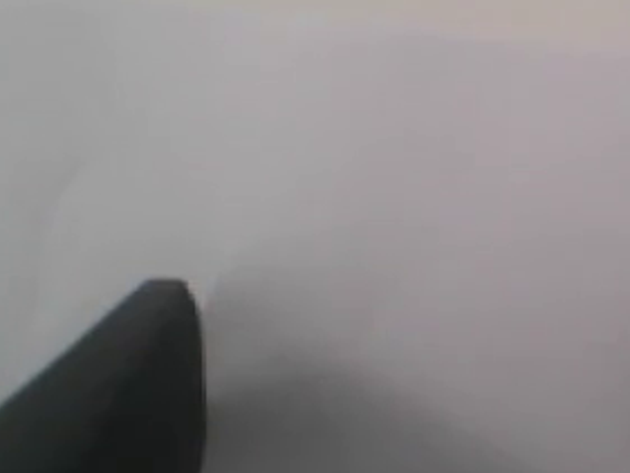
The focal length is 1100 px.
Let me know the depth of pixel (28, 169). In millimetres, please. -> 139 mm.
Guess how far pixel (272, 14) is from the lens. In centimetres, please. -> 13.6 cm.
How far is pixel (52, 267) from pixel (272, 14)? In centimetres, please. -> 4.0 cm.
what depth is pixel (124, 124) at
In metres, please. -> 0.138 m.
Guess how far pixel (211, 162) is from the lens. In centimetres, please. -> 13.6 cm.
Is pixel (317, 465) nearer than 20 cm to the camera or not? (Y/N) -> Y.
